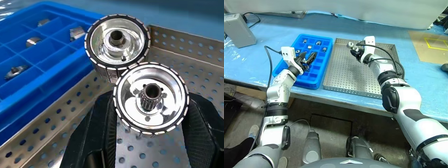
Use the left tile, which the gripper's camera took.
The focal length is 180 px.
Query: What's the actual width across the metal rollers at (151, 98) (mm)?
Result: 34 millimetres
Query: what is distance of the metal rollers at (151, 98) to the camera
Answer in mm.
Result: 76 millimetres
